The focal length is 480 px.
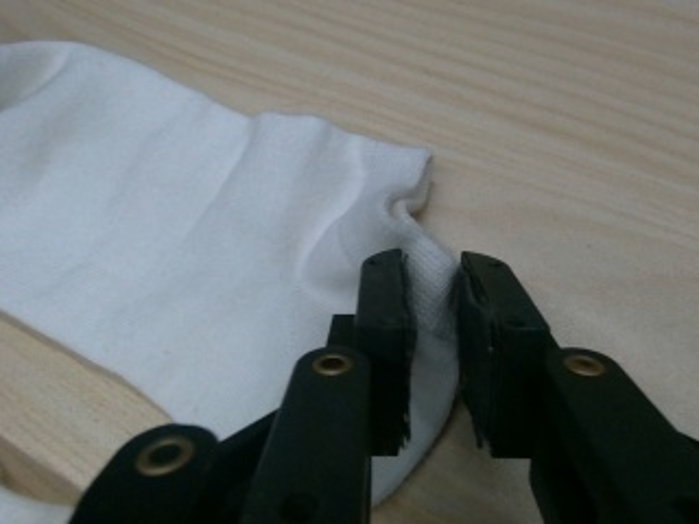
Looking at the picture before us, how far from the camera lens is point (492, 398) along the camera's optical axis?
7.2 centimetres

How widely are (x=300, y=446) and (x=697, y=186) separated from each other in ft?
0.41

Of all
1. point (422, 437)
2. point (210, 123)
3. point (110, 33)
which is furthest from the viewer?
point (110, 33)

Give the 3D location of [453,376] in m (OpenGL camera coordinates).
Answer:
(0.020, -0.022, -0.090)

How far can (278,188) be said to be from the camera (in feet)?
0.39

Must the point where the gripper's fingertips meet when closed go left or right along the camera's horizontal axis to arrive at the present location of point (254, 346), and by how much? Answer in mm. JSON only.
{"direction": "left", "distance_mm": 38}

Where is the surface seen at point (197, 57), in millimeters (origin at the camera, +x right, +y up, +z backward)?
(-52, 70, -167)

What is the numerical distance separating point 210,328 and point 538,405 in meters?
0.07

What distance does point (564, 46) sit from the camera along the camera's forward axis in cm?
14.8

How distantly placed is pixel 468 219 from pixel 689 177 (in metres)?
0.06

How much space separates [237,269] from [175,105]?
0.225 feet

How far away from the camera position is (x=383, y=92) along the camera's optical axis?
0.489ft

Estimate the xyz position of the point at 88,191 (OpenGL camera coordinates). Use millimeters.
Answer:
(-70, 19, -134)

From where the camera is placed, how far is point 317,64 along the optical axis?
0.16 metres

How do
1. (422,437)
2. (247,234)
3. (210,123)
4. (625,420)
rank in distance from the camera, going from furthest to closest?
(210,123) → (247,234) → (422,437) → (625,420)

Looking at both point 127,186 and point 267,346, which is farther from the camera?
point 127,186

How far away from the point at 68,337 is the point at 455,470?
0.295ft

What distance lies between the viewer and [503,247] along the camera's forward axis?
0.394 ft

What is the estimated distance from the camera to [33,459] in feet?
0.37

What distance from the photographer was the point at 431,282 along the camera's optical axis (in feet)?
0.32

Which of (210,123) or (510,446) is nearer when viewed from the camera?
(510,446)

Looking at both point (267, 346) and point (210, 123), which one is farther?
point (210, 123)

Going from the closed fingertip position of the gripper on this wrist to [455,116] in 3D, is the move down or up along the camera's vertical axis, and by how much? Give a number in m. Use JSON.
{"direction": "up", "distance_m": 0.050}

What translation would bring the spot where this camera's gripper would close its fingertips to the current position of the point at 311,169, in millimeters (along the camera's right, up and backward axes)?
(-28, 30, -11)

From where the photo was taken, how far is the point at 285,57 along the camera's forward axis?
162 millimetres

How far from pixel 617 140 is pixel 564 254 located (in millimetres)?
42

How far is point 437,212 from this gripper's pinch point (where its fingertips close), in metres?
0.02
